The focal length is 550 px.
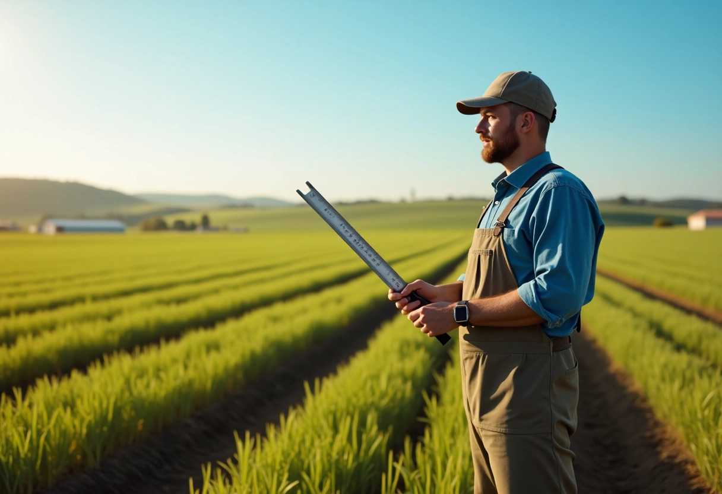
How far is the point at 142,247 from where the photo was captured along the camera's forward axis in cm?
4631

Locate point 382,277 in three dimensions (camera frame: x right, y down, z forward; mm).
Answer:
(93, 135, 2443)

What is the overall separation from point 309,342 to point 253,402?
8.83 ft

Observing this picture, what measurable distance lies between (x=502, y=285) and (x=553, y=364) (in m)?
0.37

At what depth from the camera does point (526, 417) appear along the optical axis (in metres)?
2.18

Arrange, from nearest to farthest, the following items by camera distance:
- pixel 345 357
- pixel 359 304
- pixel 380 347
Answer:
pixel 380 347 < pixel 345 357 < pixel 359 304

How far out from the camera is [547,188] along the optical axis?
2.14 metres

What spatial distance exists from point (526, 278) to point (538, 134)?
64cm

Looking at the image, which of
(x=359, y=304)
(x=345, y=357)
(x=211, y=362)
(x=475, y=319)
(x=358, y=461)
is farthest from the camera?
(x=359, y=304)

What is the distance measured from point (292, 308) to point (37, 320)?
16.5ft

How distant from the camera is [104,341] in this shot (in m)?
9.30

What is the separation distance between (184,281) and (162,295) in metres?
5.40

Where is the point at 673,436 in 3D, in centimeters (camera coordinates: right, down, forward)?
(319, 193, 563)

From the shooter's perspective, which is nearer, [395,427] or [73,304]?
[395,427]

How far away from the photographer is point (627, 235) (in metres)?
69.2

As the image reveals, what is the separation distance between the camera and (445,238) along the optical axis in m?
67.4

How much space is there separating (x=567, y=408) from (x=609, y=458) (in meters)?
4.14

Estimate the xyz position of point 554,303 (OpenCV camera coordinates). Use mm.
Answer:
(717, 210, 2047)

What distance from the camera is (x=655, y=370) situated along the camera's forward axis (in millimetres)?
6598

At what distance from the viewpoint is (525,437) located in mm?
2172

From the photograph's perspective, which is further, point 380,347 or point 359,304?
point 359,304

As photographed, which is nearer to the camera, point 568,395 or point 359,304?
point 568,395

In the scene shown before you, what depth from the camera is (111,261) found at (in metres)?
30.4
